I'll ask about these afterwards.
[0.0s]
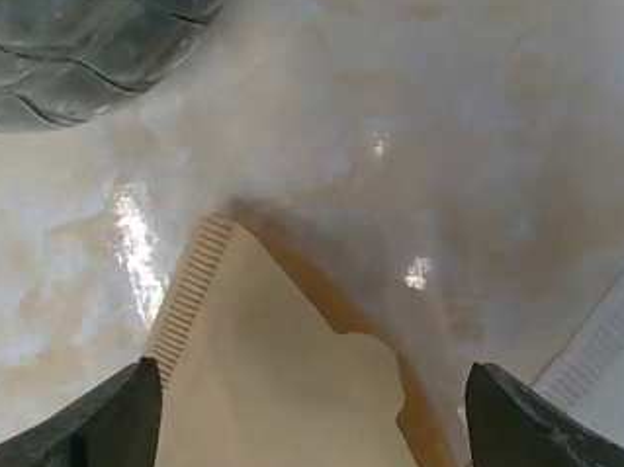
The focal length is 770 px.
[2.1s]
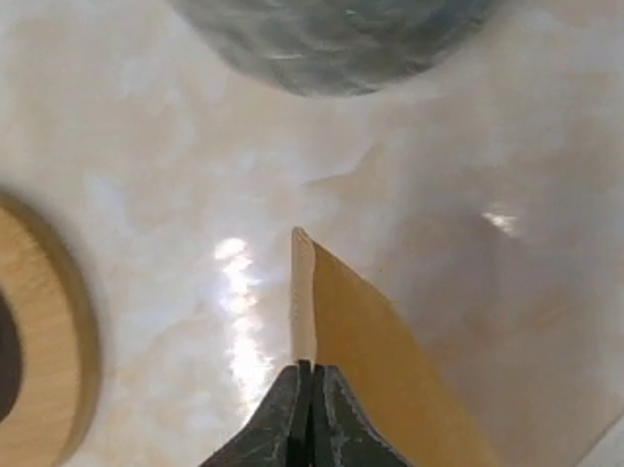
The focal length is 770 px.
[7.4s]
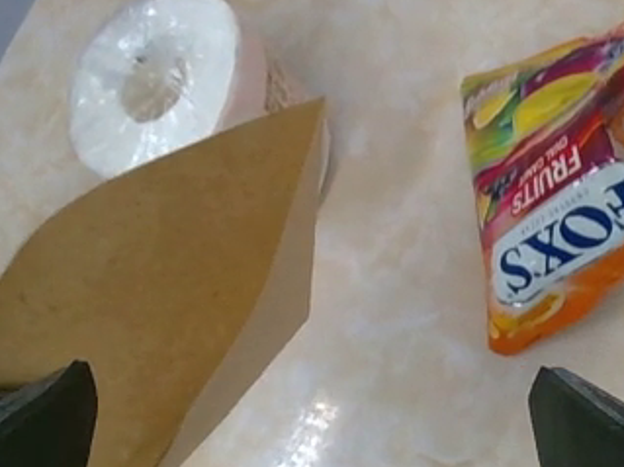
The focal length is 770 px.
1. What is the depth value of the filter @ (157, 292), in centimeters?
15.0 cm
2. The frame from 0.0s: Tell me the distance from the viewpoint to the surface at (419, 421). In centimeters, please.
16.2 cm
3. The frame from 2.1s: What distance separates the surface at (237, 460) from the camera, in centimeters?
9.5 cm
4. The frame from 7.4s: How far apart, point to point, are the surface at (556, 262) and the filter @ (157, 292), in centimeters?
22.4 cm
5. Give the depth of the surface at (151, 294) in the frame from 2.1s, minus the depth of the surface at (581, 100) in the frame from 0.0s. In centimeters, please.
12.7 cm
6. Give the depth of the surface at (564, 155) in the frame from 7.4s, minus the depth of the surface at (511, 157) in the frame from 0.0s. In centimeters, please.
17.1 cm
